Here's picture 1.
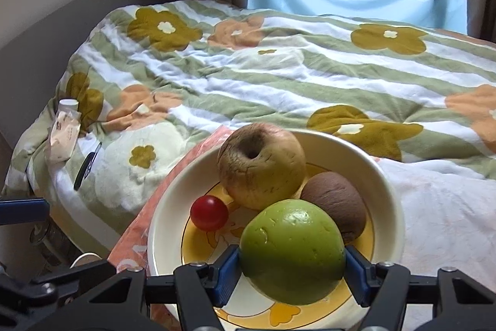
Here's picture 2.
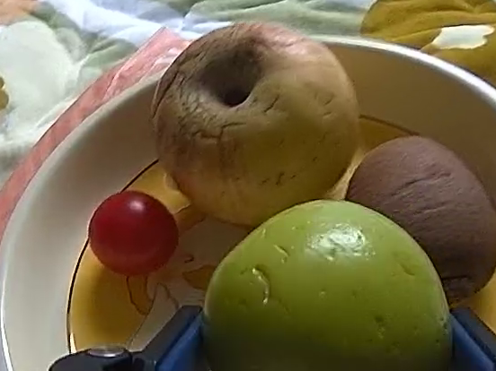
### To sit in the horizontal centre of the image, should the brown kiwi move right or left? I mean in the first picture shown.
left

